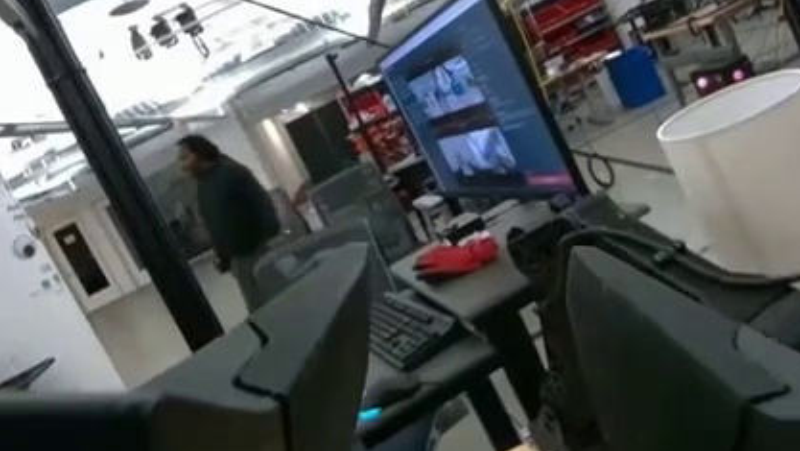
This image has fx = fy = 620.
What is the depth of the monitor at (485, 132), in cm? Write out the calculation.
Real size ≈ 40.9 cm
Edge pixels: (430, 17), (515, 195)
Size in pixels = √((515 - 430)² + (195 - 17)²) = 197 px
Distance = focal length × real size / size in pixels = 620 × 40.9 / 197 = 128.7 cm
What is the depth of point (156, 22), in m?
5.067
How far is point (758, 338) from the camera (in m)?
0.072
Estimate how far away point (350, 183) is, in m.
3.546
